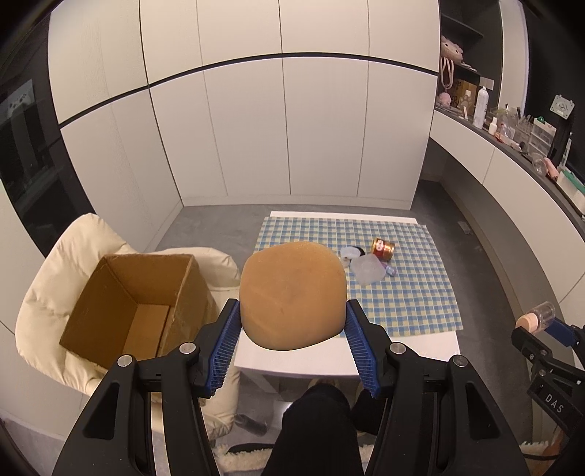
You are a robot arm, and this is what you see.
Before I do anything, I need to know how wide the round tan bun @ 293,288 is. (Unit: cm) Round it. 6 centimeters or so.
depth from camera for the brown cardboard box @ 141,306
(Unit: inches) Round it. About 23 inches from the camera.
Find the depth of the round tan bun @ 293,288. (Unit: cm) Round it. I'd estimate 11 centimeters.
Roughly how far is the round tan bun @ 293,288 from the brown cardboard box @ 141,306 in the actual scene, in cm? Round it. That's roughly 68 centimeters.
